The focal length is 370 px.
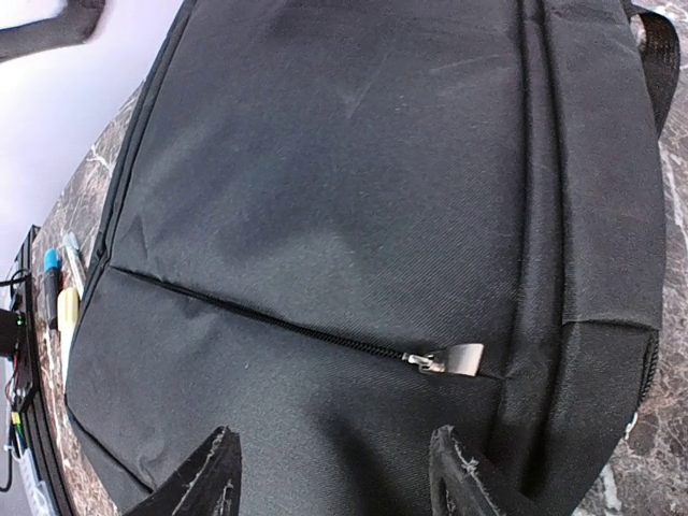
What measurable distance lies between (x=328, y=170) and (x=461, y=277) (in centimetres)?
6.3

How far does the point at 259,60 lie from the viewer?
17.1 cm

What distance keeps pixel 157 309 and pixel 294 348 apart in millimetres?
89

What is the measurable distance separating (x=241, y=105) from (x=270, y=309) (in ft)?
0.336

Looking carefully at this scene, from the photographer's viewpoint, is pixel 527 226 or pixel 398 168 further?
pixel 398 168

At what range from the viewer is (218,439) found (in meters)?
0.083

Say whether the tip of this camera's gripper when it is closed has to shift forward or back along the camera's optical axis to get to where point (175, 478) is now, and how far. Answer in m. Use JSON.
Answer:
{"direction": "back", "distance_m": 0.029}

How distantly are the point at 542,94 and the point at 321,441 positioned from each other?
0.144 metres

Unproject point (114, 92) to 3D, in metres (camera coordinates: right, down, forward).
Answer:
(-0.324, -0.244, 0.439)

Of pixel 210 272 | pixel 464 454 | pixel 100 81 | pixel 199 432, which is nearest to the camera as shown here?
pixel 464 454

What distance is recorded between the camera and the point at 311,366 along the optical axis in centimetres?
12.3

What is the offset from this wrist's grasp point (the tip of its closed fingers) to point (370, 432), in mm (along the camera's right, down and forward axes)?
(11, 3, 13)

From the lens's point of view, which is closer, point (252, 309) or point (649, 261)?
point (649, 261)

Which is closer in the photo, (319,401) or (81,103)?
(319,401)

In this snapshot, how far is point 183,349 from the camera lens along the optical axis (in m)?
0.156

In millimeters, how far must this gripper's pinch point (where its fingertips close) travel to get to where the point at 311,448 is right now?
25

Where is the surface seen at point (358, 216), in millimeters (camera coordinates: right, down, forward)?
(8, -15, 127)

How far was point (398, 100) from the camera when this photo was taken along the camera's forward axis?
0.424 feet

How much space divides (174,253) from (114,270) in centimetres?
7.6

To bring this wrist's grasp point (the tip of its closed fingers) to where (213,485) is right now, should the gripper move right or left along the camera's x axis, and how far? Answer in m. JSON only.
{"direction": "left", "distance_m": 0.028}

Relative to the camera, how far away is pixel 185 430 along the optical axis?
14.2cm

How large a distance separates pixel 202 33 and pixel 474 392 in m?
0.266

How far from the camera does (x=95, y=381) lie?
0.618 ft

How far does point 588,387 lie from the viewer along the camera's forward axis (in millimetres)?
82

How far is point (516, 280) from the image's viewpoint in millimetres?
101

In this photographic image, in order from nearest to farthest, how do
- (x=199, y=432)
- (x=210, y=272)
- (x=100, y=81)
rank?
(x=199, y=432), (x=210, y=272), (x=100, y=81)

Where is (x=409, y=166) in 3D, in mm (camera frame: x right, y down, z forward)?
(26, -32, 122)
